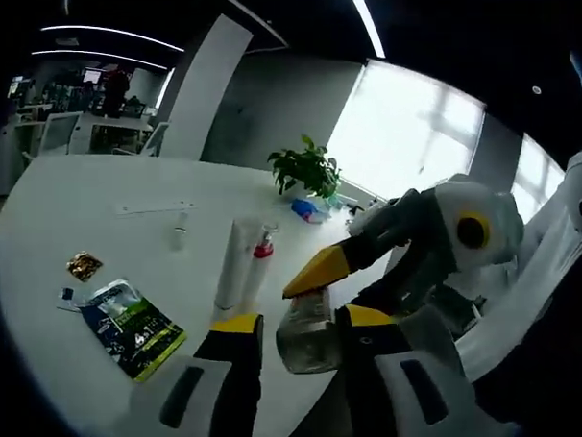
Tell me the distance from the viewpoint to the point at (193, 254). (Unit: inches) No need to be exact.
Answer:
16
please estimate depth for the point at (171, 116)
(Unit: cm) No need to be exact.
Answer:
218
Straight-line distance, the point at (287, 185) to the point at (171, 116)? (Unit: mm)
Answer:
2339
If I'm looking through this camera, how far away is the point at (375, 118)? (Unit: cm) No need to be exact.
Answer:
221
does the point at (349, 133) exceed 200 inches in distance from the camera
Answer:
Nope.
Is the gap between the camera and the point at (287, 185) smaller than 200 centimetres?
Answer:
Yep.
